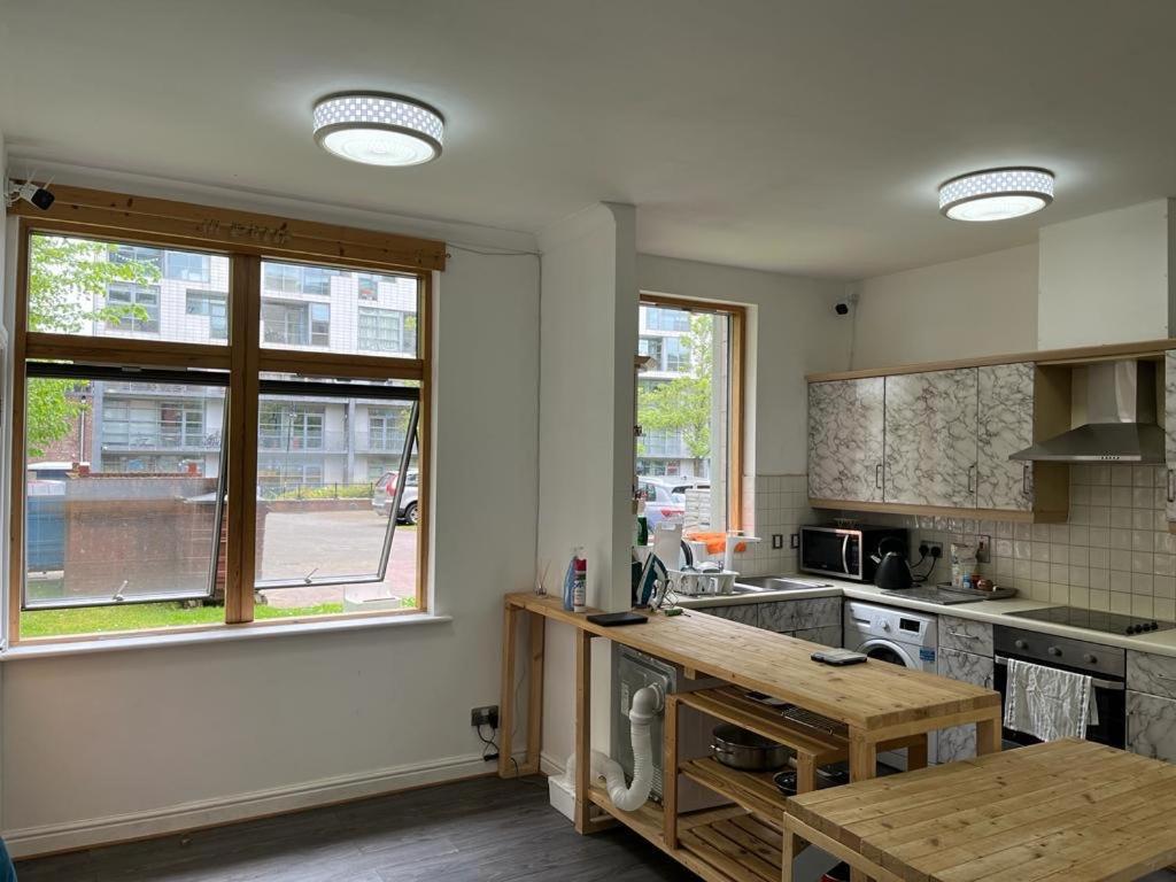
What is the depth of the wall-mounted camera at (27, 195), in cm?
320.7
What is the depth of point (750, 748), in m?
3.080
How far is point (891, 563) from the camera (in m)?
4.598
